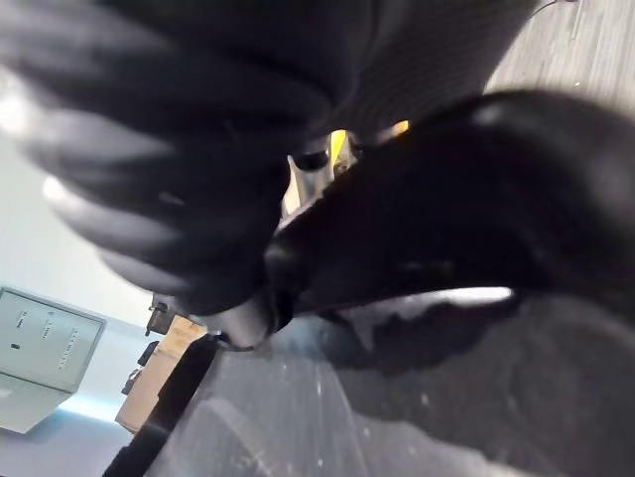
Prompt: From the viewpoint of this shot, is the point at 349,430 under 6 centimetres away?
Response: no

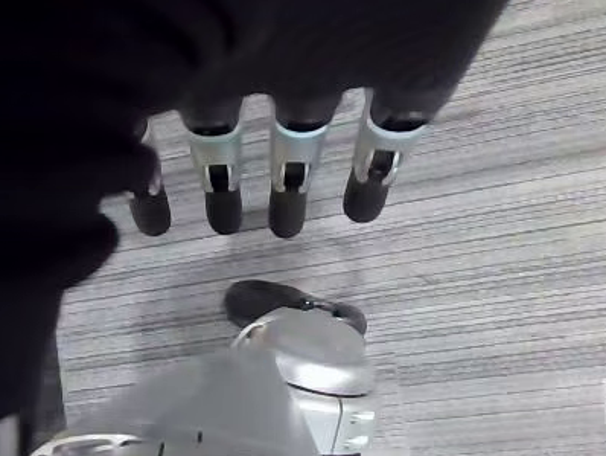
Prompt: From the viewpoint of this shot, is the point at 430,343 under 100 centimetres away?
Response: yes

